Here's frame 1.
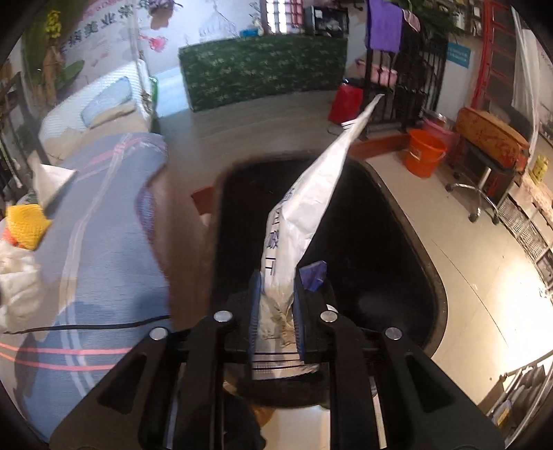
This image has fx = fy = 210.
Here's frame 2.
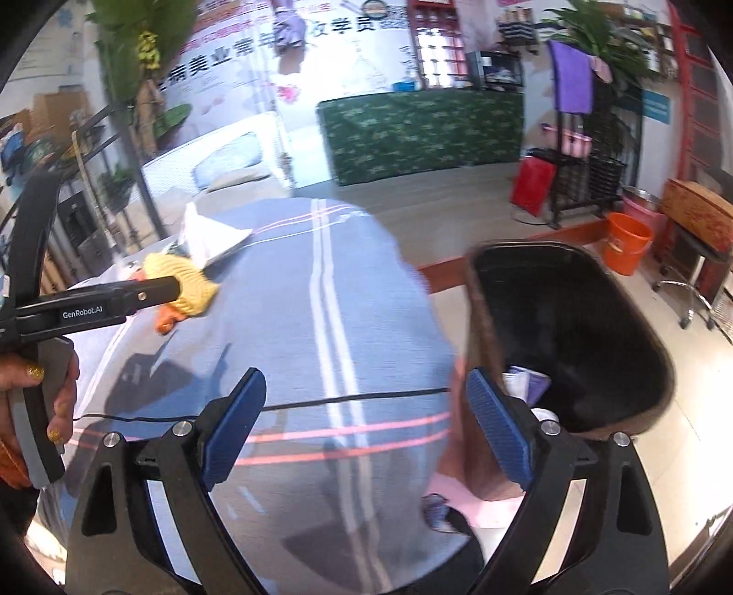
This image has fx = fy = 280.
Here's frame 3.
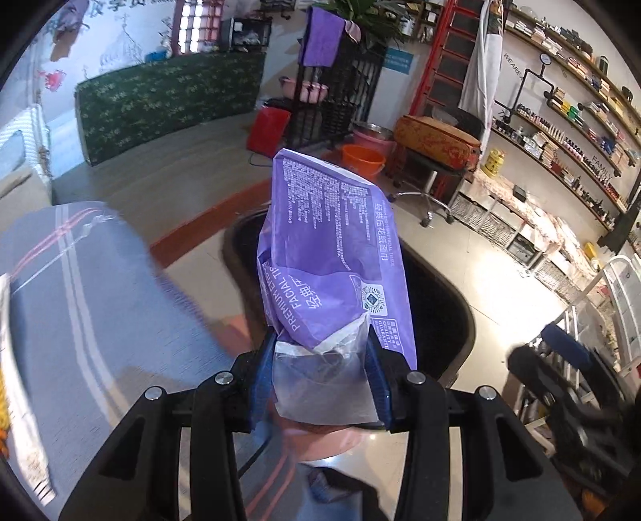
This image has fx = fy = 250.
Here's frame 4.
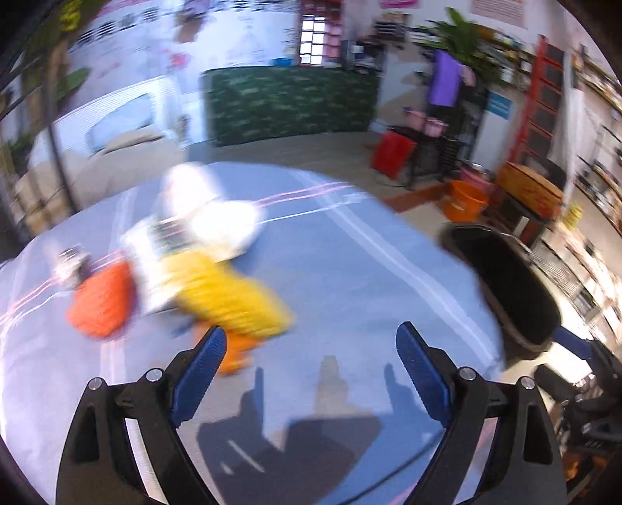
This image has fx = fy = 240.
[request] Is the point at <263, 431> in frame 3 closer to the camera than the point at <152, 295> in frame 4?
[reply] yes
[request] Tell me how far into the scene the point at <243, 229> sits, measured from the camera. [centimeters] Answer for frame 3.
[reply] 28.4
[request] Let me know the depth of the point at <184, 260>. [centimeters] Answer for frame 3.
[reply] 96.0
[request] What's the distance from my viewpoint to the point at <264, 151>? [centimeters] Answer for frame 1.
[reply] 119.3
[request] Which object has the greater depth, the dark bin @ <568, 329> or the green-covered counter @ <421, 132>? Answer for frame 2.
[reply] green-covered counter
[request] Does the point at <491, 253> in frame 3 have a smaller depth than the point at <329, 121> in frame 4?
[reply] yes
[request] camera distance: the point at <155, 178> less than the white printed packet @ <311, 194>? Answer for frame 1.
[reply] no
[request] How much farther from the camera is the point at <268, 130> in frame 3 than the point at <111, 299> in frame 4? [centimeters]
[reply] 117.9
